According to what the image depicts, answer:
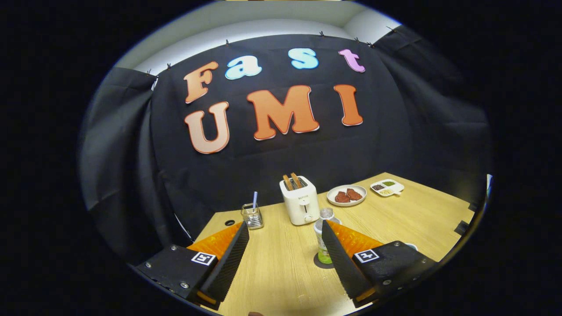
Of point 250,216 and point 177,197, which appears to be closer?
point 250,216

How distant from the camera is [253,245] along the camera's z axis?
401 mm

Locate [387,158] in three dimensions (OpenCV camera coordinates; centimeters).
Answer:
(72.8, -4.0, 83.4)

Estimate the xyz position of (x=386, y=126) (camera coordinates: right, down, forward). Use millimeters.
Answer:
(720, -300, 801)

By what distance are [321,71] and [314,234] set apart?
3.152ft

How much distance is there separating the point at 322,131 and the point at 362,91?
0.469 m

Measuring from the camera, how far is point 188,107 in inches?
25.14

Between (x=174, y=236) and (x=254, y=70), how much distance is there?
4.144ft

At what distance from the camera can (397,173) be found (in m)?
0.868

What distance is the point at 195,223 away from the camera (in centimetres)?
73.2

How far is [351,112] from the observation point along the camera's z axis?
2.440ft

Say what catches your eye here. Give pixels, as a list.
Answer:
- pale wooden worktop (281,272)

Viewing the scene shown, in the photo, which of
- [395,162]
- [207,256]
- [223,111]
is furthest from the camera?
[395,162]

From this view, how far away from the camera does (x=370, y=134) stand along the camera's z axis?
2.576ft

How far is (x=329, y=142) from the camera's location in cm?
74.9

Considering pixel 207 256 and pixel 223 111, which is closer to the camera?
pixel 207 256

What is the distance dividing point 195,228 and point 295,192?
795 millimetres

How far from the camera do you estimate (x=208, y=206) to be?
0.726 metres
